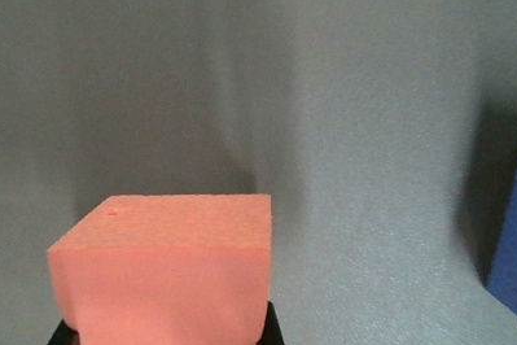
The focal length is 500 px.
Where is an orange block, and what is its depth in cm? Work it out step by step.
Location: (160, 276)
Edges: (68, 323), (262, 323)
Size in the image = 262 - 68 = 194 px
True size ~ 5.2 cm
Distance = focal length * true size / size in the image = 500 * 5.2 / 194 = 13.4 cm
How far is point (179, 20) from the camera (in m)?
0.204
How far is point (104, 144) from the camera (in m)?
0.211
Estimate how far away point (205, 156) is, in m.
0.206
